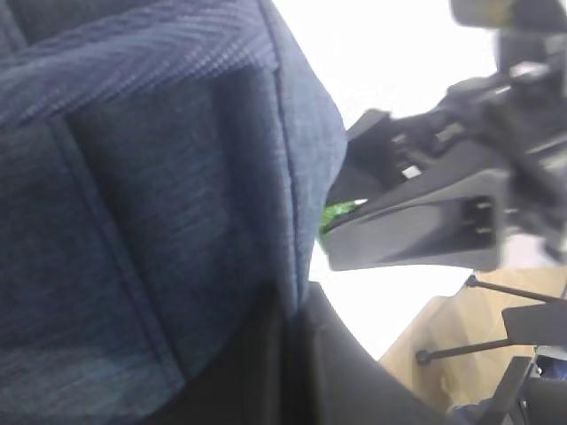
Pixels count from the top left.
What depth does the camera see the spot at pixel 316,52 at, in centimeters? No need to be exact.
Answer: 41 cm.
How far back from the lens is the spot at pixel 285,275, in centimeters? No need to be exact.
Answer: 10 cm.
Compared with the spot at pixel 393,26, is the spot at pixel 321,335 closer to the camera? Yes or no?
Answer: Yes.
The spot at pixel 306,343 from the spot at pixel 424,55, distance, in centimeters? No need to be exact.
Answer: 52 cm.
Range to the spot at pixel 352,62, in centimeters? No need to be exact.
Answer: 44 cm.
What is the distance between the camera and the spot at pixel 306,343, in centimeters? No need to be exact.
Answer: 9 cm.
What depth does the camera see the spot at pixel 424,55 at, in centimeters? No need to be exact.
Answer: 54 cm.
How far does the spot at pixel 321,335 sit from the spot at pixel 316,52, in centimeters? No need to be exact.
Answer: 36 cm.
